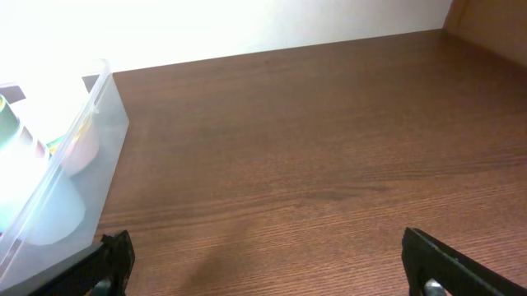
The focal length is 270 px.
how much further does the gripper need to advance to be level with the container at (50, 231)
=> about 8.9 centimeters
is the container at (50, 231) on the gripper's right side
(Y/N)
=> N
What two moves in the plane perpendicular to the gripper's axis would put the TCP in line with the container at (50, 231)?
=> 16.6 centimeters to the left and 7.6 centimeters down
